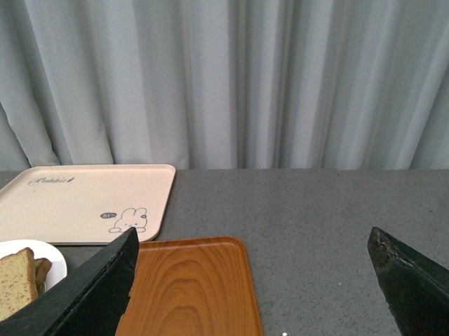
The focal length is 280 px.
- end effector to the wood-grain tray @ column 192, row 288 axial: 7 in
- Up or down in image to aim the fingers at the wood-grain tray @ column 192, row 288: down
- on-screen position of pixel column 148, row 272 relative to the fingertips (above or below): below
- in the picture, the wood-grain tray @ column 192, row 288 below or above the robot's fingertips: below
